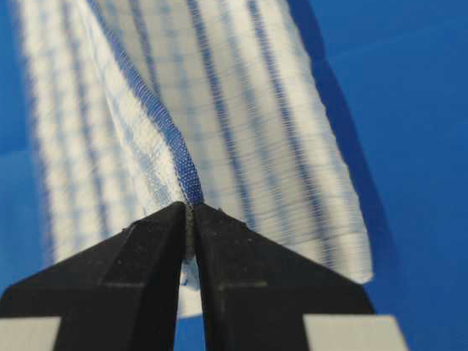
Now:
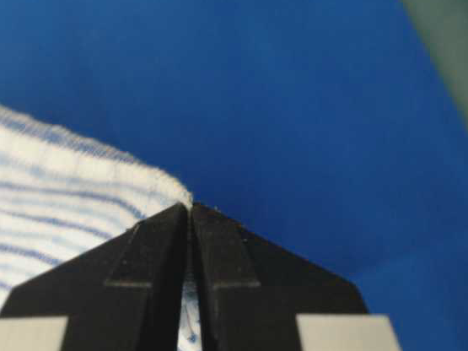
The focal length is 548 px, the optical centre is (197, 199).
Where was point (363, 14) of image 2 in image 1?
out of view
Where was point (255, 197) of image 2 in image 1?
out of view
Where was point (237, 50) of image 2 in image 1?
out of view
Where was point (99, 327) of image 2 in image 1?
on the gripper
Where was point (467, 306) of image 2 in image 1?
out of view
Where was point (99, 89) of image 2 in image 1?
out of view
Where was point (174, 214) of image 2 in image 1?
on the gripper
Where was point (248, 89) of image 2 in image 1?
out of view
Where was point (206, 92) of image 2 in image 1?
out of view
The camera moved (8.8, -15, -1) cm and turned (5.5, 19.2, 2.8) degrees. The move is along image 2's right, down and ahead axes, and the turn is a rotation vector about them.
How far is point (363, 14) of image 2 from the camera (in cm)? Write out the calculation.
In image 1: out of view, so can't triangulate
Depth: about 35.0 cm
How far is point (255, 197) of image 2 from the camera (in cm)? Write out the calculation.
In image 1: out of view, so can't triangulate
Depth: about 30.6 cm
